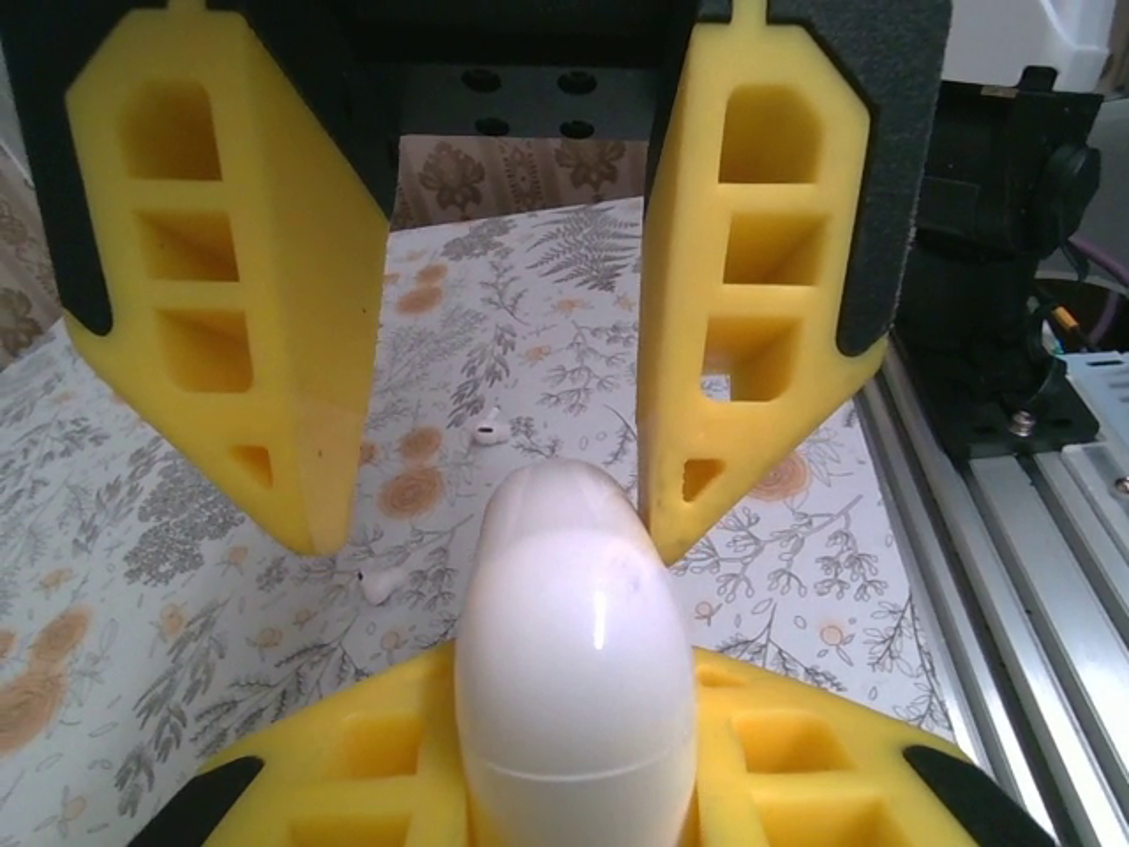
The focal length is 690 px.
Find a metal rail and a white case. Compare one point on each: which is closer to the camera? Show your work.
Metal rail: at (986, 532), depth ≈ 31.9 cm
White case: at (575, 652), depth ≈ 5.5 cm
Depths: 5.5 < 31.9
Closer to the camera: white case
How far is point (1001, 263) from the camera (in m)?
0.348
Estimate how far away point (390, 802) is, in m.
0.057
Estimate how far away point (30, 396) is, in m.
0.573
